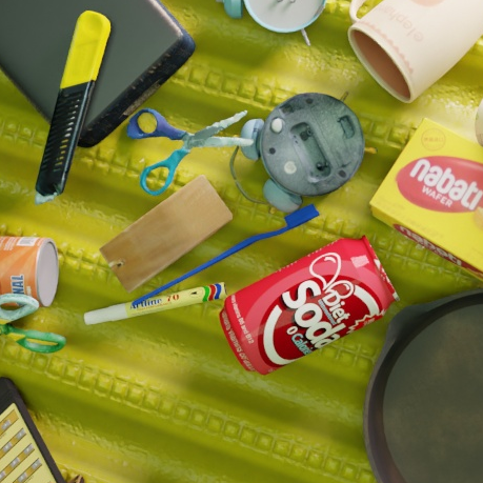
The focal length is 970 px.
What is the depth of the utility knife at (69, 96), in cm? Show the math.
Edges: (97, 12), (43, 202)
True span parallel to the image plane ≈ 16.7 cm
Span in the image = √((97 − 43)² + (202 − 12)²) = 198 px
Distance = focal length × true span / span in the image = 970 × 16.7 / 198 = 81.8 cm
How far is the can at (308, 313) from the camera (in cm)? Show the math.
Edges: (228, 345), (383, 268)
True span parallel to the image plane ≈ 14.8 cm
Span in the image = √((383 − 228)² + (345 − 268)²) = 173 px
Distance = focal length × true span / span in the image = 970 × 14.8 / 173 = 83.0 cm
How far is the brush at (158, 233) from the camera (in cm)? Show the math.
Edges: (113, 272), (219, 195)
True span parallel to the image plane ≈ 11.8 cm
Span in the image = √((219 − 113)² + (272 − 195)²) = 131 px
Distance = focal length × true span / span in the image = 970 × 11.8 / 131 = 87.4 cm
